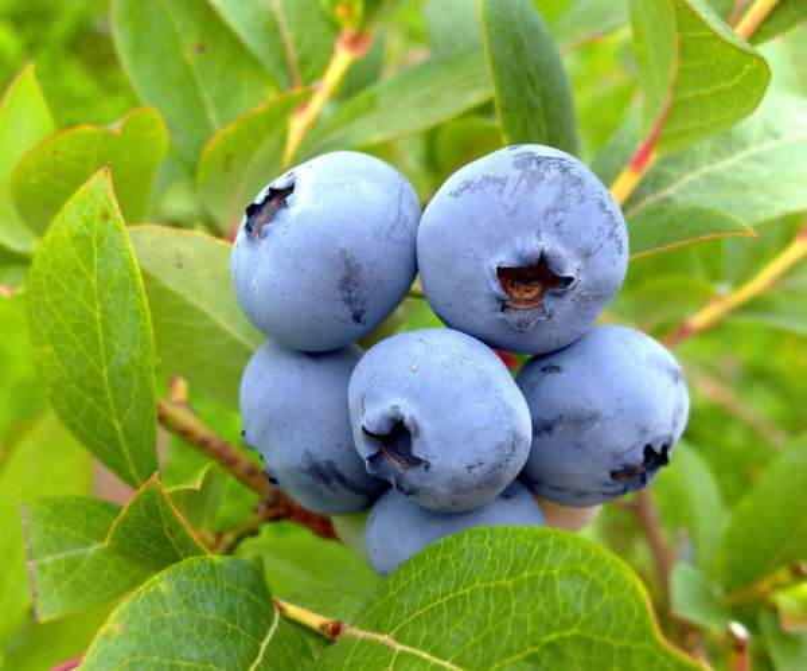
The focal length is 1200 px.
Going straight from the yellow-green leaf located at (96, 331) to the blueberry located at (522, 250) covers 1.5 in.
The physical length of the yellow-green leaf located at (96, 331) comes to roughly 1.0 in.
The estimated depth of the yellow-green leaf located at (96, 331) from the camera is 4.1 in.
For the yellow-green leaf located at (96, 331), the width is 0.4 in.
